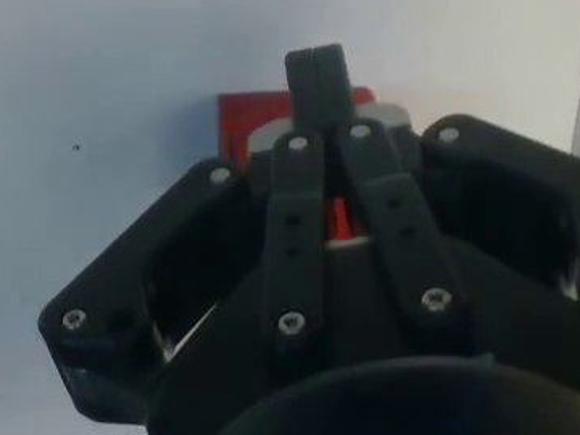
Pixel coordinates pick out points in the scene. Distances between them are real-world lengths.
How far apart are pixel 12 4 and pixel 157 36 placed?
0.144 feet

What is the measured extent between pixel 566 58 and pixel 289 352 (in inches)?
8.62

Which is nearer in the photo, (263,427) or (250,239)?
(263,427)

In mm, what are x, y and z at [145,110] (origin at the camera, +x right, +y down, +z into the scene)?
(-47, -35, 315)

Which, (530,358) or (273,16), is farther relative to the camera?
(273,16)

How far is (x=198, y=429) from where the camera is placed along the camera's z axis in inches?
5.19

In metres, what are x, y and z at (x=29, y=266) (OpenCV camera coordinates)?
(-0.096, 0.018, 0.355)

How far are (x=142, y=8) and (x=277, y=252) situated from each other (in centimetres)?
16.1

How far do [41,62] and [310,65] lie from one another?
0.374 feet

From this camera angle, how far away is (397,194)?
0.524 feet

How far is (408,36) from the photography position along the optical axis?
1.013ft

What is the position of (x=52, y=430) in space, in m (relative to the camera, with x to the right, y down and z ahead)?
(-0.103, 0.093, 0.419)

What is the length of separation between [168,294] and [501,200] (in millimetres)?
62

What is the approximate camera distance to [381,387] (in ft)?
0.389

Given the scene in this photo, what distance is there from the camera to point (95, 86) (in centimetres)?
30.7

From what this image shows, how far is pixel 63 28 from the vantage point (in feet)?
0.960

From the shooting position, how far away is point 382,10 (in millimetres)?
301

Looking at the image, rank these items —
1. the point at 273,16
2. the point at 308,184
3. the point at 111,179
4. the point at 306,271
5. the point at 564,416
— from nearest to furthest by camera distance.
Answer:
the point at 564,416, the point at 306,271, the point at 308,184, the point at 273,16, the point at 111,179

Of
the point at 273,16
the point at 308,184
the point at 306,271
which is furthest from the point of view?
the point at 273,16

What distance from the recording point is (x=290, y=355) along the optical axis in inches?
5.25

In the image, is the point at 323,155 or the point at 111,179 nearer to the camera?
the point at 323,155

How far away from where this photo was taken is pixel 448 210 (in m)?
0.191

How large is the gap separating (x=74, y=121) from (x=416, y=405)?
0.732 feet
